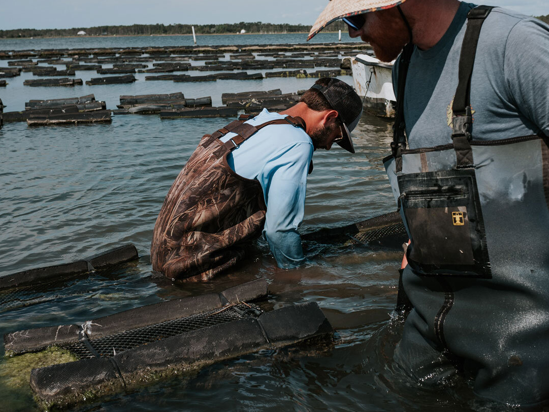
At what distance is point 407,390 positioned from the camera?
290 centimetres

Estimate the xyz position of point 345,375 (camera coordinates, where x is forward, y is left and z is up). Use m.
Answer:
(3.41, -0.40, -0.94)

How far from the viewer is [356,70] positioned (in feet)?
51.3

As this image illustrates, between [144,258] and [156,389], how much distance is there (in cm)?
259

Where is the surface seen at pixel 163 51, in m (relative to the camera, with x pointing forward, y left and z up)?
(56.21, 9.77, 13.96)

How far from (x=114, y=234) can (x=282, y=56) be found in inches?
1689

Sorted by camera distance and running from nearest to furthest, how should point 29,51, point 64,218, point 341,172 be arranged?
point 64,218 < point 341,172 < point 29,51

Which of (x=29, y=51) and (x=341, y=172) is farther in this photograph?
(x=29, y=51)

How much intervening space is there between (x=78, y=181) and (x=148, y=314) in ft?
20.7

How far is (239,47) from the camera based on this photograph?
6099cm

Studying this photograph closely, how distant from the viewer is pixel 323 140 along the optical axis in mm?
4461

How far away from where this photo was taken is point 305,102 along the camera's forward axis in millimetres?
4441

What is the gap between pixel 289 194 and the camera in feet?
13.8

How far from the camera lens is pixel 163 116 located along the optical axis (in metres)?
17.1

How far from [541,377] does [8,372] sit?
9.87 feet

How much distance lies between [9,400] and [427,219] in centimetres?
255

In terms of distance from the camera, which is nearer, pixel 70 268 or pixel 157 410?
pixel 157 410

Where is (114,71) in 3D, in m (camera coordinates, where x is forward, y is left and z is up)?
(34.11, 8.51, 7.28)

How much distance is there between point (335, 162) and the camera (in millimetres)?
10114

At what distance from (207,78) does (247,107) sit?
12.9 metres

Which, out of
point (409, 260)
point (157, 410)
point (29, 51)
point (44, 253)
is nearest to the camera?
point (409, 260)

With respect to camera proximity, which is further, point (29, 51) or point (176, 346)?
point (29, 51)

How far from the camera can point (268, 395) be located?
3311 mm
